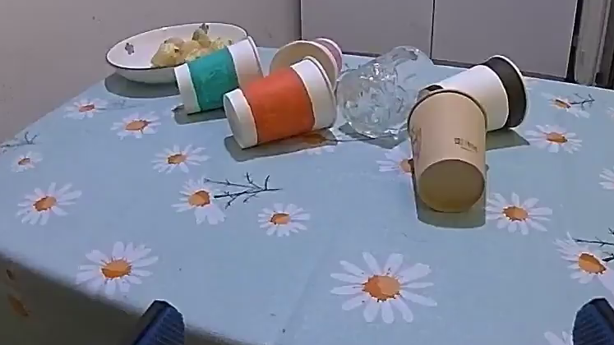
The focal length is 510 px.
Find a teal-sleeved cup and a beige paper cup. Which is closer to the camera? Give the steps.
Teal-sleeved cup: at (219, 75), depth: about 51.1 cm
Beige paper cup: at (450, 156), depth: about 36.1 cm
Depths: 36.1 < 51.1
Answer: beige paper cup
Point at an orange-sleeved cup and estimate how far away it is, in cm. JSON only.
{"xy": [279, 112], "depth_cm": 45.3}
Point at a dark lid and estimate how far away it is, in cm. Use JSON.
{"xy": [514, 91], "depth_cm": 47.0}
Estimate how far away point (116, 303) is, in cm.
29.1
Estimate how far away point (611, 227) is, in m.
0.371
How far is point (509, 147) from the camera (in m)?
0.483
